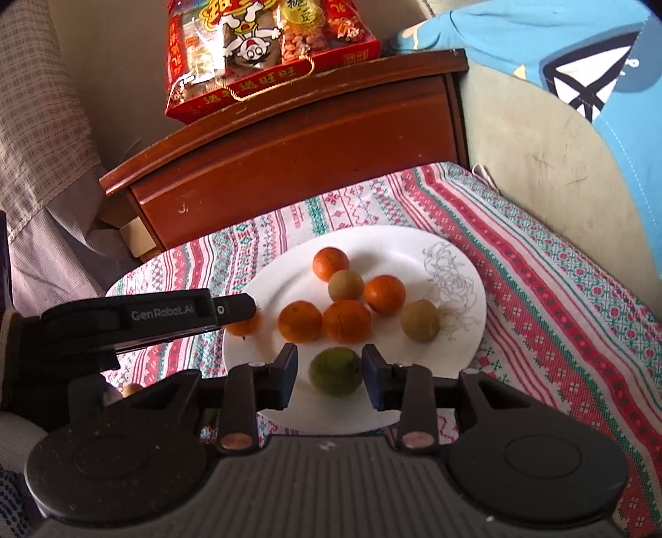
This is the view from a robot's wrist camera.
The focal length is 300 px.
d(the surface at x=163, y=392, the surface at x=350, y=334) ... 0.142 m
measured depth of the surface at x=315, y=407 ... 0.176 m
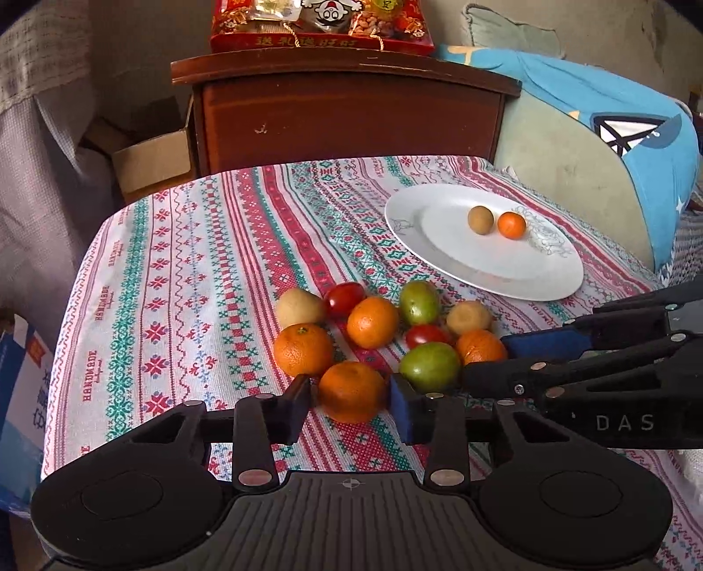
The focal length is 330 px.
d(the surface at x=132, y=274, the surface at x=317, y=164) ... 0.241 m
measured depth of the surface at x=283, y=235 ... 0.284 m
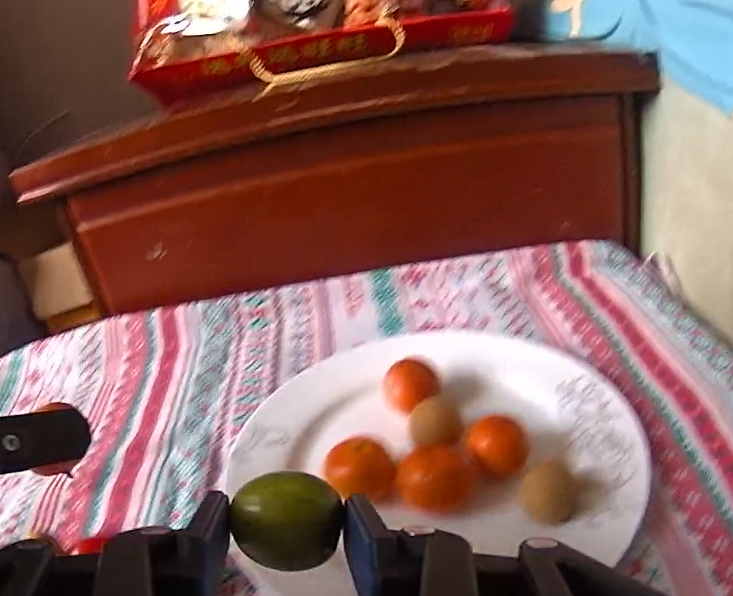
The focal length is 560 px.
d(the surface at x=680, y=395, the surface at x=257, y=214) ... 0.306 m
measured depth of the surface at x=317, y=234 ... 0.416 m
